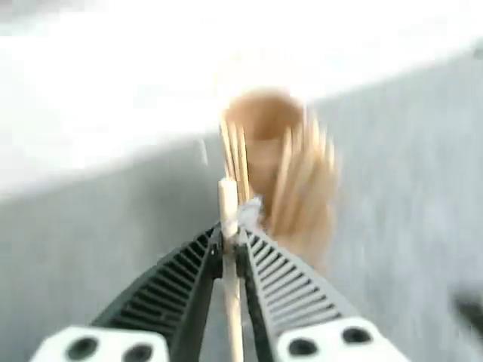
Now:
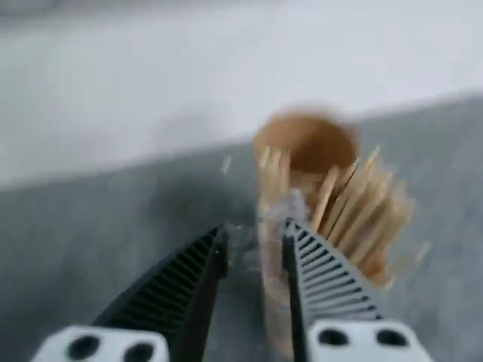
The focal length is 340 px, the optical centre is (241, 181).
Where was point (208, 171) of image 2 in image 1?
[186, 163]
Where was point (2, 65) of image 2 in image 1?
out of view
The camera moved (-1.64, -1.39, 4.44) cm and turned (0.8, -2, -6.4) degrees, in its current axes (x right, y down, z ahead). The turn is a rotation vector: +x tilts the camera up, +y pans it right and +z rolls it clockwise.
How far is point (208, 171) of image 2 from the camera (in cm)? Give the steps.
In image 1: (186, 163)
Lens distortion: small
Without the rotation = (186, 163) rotated by (-0.8, 2, 6.4) degrees = (200, 163)
Parallax in x = 200 - 208 = -8 px, too small to triangulate
Depth by eye ≈ 46.9 cm
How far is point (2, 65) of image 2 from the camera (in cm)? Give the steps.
In image 1: out of view, so can't triangulate
Depth by eye ≈ 35.3 cm
